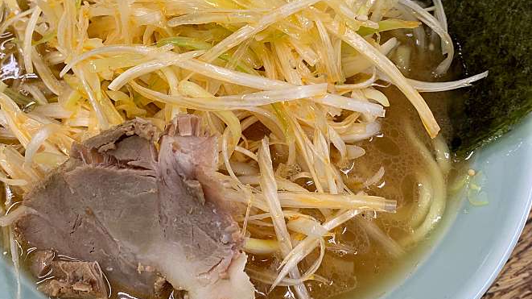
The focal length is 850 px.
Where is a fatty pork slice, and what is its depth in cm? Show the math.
Pixel: (149, 219)
Endpoints: (70, 159), (253, 296)
Apparent span = √((253 - 70)² + (296 - 159)²) = 229 px
Real span ≈ 7.6 cm
Depth = focal length · real span / apparent span = 850 · 7.6 / 229 = 28.2 cm
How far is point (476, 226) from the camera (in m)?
0.298
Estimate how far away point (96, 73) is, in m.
0.307
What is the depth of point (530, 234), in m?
0.340
